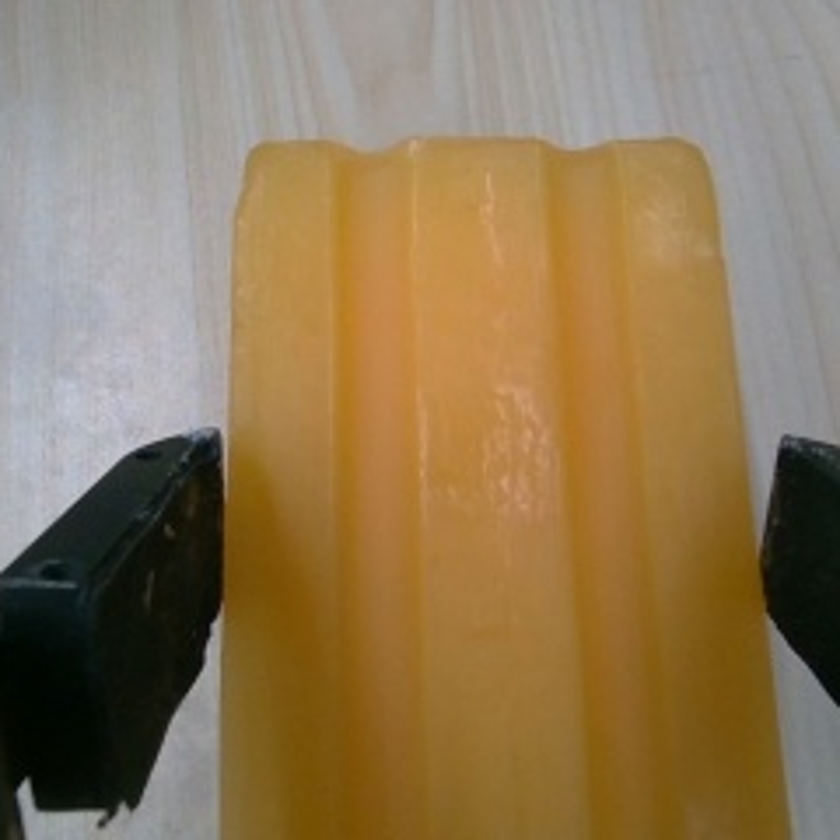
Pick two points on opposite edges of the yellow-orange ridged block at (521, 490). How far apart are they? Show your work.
Physical size ≈ 6.0 cm
Edge pixels: (229, 490), (747, 490)
Size in pixels = 747 − 229 = 518 px
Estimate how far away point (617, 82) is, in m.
0.21
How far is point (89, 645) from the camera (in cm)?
6.4
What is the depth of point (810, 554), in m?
0.09
